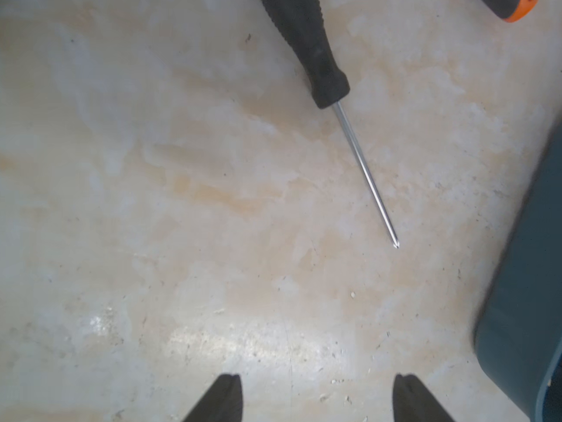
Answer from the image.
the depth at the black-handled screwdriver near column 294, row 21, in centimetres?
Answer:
14.4 centimetres
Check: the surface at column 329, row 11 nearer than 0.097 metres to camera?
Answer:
no
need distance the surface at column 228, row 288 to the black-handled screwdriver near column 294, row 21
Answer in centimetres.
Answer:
14.0 centimetres
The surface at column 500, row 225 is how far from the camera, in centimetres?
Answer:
21.3 centimetres
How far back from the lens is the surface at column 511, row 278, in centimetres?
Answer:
19.8 centimetres
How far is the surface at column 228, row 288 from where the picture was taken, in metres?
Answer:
0.180 metres
